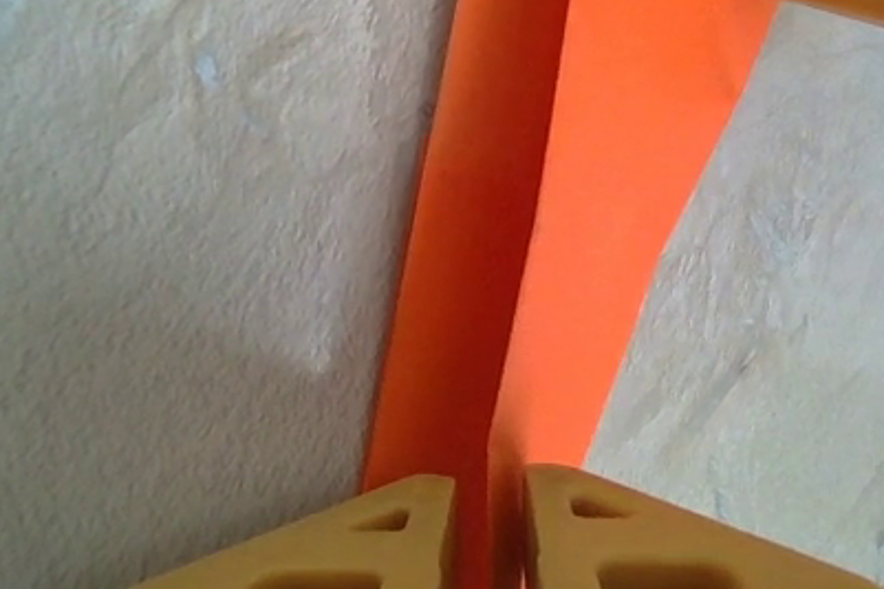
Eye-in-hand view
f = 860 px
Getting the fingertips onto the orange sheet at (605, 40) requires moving 0.6 in right, 1.6 in up and 1.5 in forward.
